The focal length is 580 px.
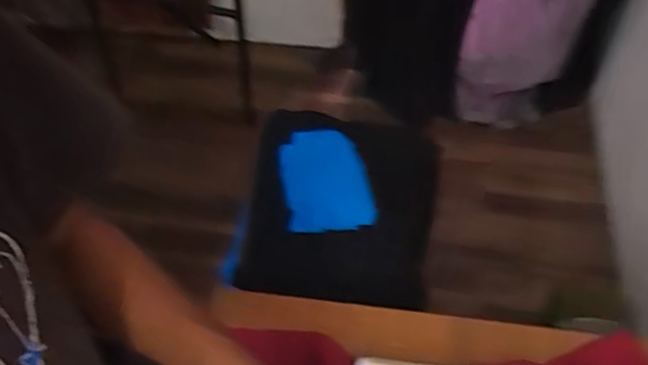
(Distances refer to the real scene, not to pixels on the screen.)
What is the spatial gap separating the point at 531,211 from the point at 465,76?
541mm

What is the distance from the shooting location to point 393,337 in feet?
2.777

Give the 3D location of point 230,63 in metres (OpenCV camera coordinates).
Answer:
(-0.357, -0.453, 2.193)

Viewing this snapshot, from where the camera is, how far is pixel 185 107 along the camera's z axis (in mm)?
2200

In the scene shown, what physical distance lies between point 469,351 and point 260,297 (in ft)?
1.031

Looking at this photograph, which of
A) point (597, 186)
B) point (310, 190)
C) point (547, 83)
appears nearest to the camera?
point (310, 190)

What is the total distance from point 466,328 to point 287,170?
52.9 cm

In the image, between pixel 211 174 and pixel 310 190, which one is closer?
pixel 310 190

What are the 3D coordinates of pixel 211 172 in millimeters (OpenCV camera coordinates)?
(-420, -38, 2161)

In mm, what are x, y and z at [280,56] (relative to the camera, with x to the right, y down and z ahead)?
(-162, -467, 2140)

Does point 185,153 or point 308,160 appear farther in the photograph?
point 185,153

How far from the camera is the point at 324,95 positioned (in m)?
2.094

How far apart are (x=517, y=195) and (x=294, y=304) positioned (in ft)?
4.133

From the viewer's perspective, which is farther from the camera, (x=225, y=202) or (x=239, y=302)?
(x=225, y=202)

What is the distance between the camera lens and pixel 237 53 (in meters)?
2.207

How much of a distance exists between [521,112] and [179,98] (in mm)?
1268

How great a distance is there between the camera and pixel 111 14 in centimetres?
193.6

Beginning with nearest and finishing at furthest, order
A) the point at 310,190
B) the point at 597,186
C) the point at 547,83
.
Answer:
the point at 310,190 < the point at 597,186 < the point at 547,83

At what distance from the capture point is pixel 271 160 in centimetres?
119.9

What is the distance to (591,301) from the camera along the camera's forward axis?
170.6 cm

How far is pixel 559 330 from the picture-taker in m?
0.812

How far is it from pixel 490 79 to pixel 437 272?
2.328 ft

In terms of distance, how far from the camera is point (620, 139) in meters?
1.873
